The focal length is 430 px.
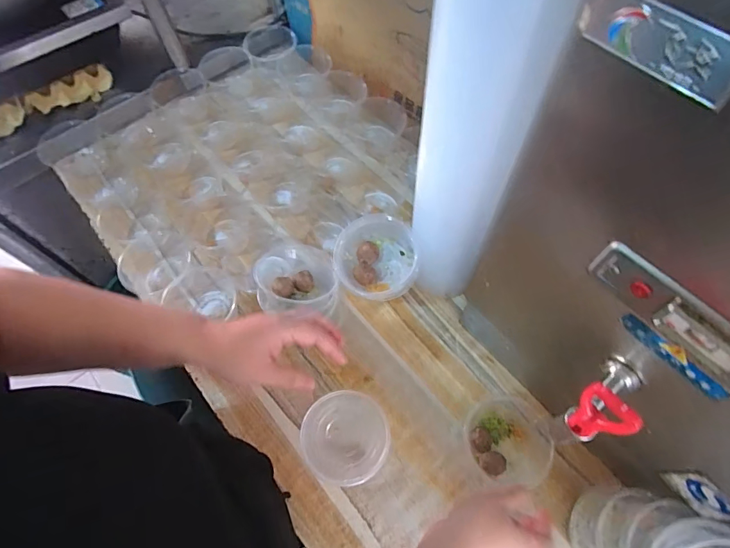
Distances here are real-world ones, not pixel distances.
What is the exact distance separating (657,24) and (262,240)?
24.17 inches

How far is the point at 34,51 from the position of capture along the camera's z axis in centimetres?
70.9

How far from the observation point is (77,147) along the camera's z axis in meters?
0.809

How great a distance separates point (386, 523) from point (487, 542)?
0.186 m

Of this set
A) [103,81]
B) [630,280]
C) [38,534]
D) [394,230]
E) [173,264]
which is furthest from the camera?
[103,81]

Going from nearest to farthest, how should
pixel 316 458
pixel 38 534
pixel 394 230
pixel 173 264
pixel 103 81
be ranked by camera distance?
1. pixel 38 534
2. pixel 316 458
3. pixel 394 230
4. pixel 173 264
5. pixel 103 81

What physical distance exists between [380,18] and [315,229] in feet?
1.184

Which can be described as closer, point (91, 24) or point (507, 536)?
point (507, 536)

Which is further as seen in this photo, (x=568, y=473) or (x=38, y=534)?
(x=568, y=473)

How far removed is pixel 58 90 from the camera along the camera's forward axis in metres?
0.794

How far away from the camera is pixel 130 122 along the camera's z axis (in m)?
0.833

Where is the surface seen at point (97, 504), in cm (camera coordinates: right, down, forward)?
(-25.7, 22.2, 41.2)

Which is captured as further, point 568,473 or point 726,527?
point 568,473

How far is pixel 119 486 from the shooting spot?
1.397ft

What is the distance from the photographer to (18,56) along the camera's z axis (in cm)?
70.3

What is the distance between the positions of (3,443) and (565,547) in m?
0.610

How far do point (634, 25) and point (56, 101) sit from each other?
0.936 metres

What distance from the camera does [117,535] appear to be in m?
0.404

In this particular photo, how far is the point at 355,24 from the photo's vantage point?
2.456 ft

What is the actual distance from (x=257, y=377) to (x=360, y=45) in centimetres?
62.8

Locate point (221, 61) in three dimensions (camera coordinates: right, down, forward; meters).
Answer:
(-0.292, -0.434, 0.873)

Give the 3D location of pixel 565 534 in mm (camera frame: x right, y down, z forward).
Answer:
(243, 315, 519)

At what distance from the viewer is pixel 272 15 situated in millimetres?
889
